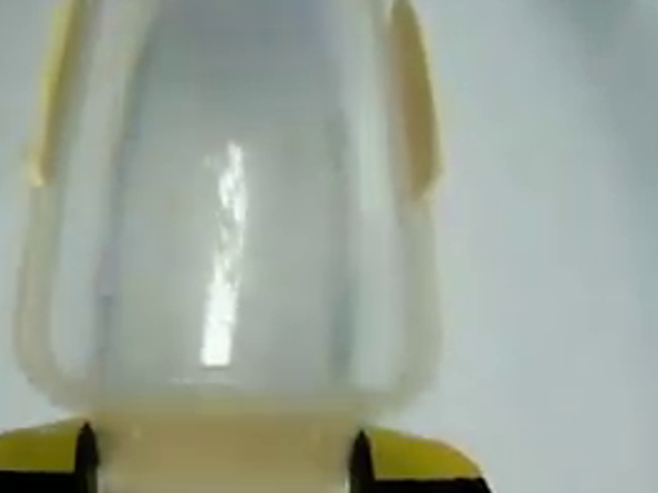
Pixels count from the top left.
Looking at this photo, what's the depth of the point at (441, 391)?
Roughly 23.7 centimeters.

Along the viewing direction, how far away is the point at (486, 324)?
It's about 25.3 centimeters away.

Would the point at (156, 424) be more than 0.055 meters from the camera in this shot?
Yes

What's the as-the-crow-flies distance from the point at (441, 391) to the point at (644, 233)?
About 17.4 centimeters apart.

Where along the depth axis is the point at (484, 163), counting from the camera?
The depth is 28.3 centimeters.

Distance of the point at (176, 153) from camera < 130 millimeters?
No

